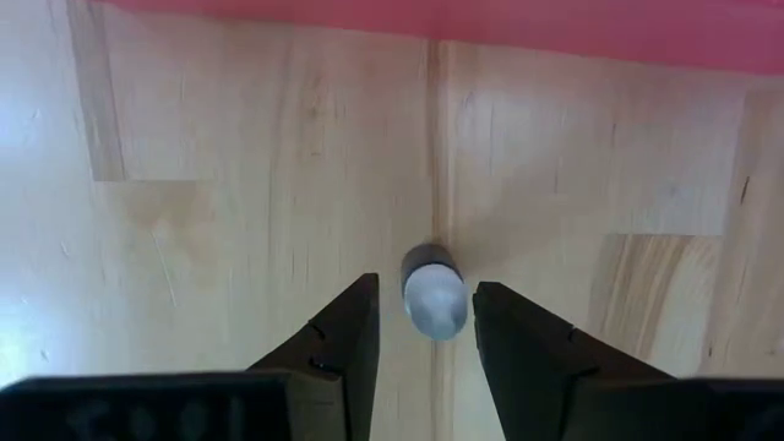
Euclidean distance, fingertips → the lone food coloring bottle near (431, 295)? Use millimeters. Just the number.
6
